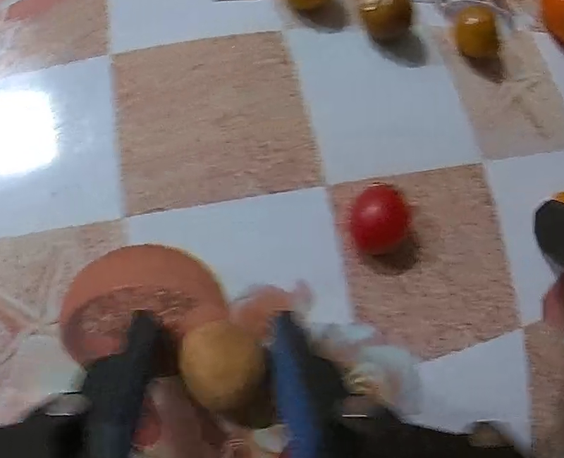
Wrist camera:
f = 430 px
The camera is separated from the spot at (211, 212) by 0.135 m.
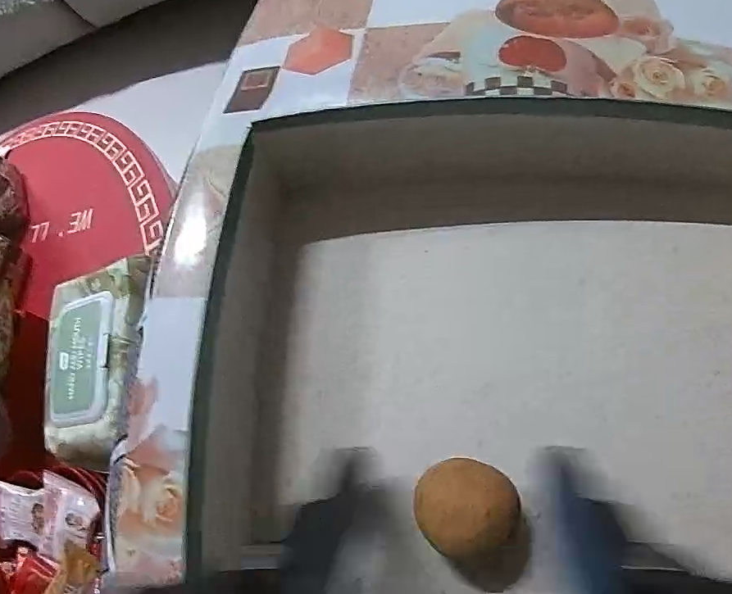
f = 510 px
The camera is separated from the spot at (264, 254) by 0.147 m.
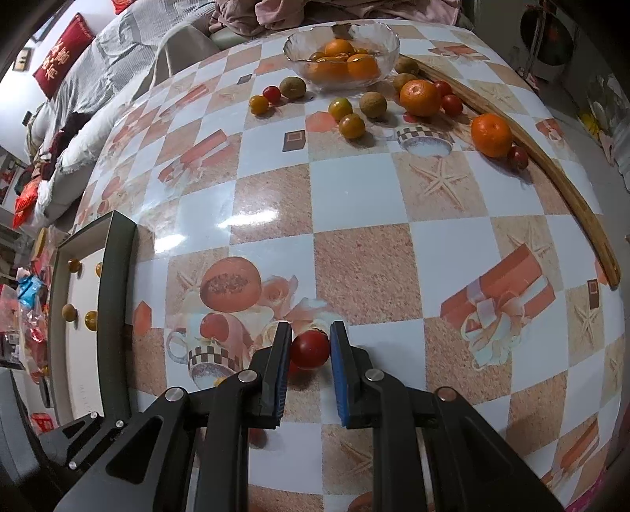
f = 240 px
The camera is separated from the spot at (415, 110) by 0.161 m.
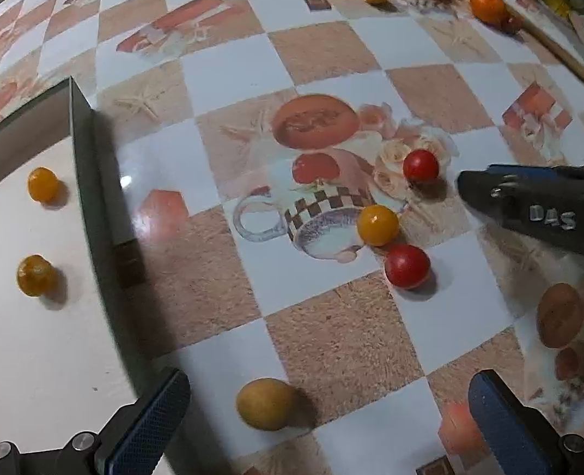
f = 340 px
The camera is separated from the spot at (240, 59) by 0.212 m.
